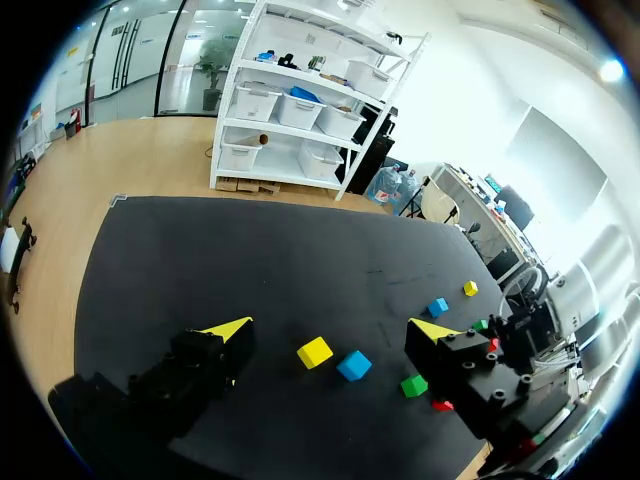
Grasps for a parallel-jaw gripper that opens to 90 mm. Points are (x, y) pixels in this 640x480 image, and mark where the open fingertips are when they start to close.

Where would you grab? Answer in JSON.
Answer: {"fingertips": [[337, 353], [363, 380]]}

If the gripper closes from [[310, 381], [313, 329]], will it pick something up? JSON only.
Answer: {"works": true}

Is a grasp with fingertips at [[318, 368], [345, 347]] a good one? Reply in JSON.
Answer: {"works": false, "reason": "finger_hits_object"}

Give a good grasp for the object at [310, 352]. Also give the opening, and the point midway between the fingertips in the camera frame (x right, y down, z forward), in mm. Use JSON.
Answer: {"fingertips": [[305, 338], [319, 371]], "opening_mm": 50, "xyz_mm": [-23, 145, 250]}

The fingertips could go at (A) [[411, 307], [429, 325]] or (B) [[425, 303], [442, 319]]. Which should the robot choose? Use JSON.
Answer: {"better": "B", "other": "misses"}

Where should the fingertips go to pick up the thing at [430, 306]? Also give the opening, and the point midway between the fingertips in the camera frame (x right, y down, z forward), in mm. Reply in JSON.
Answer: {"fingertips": [[433, 296], [436, 325]], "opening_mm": 77, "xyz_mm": [230, 142, 402]}

